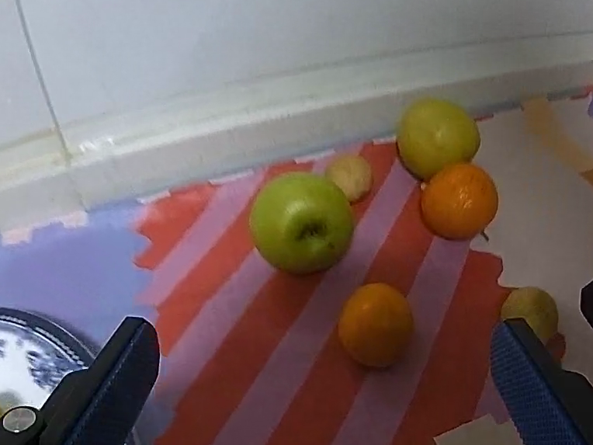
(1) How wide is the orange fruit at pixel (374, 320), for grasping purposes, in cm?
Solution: 3.1 cm
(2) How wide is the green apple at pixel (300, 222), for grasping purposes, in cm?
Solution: 4.8 cm
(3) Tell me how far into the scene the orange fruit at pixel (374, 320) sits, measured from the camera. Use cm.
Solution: 18.3 cm
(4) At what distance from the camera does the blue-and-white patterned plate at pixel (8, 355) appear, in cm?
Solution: 18.5 cm
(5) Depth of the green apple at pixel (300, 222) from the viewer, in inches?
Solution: 8.4 in
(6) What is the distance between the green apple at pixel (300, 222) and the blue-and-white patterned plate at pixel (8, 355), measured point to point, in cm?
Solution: 16.0 cm
